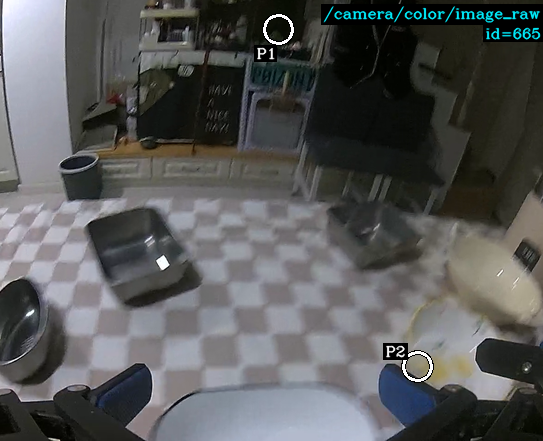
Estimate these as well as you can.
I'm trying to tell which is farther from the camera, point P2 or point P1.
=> Point P1
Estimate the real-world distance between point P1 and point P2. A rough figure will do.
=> Roughly 2.21 m
